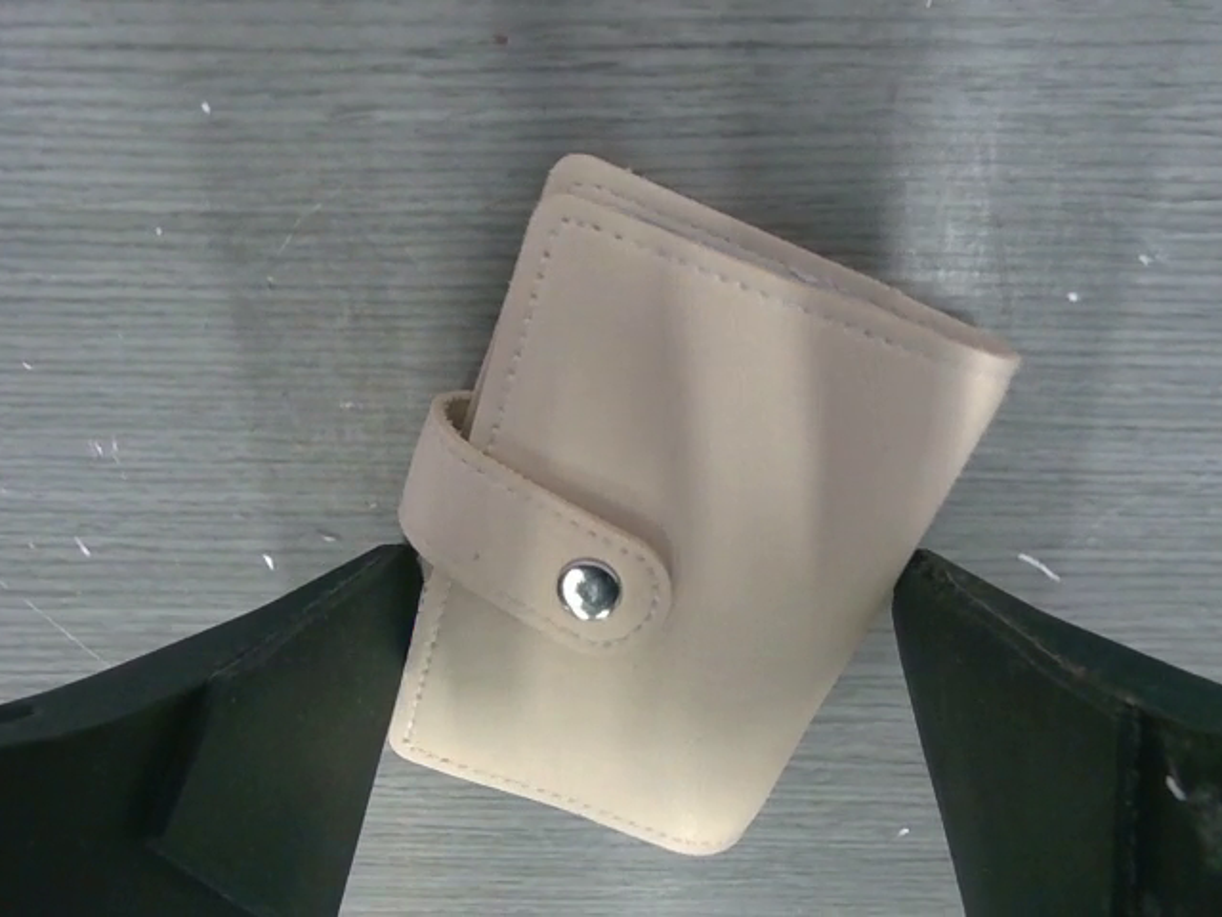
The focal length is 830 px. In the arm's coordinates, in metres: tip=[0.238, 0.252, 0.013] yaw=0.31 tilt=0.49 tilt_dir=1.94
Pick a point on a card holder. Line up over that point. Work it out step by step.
Card holder: pixel (684, 472)
Going straight down, the gripper lands at: (649, 568)
Error right in the image ≈ 0.007 m
Error up in the image ≈ 0.027 m
Image right, in the arm's axes = (cos(yaw), sin(yaw)) = (cos(0.31), sin(0.31)) = (0.952, 0.305)
Image up, in the arm's axes = (-sin(yaw), cos(yaw)) = (-0.305, 0.952)
Move = error right × image right + error up × image up = 0.007 × (0.952, 0.305) + 0.027 × (-0.305, 0.952) = (-0.002, 0.028) m
New position = tip + move = (0.238, 0.252) + (-0.002, 0.028) = (0.236, 0.280) m
Distance to move = √((-0.002)² + 0.028²) = 0.028 m
Lined up before the move (within 0.02 m)? 0.028 ≥ 0.02, so no
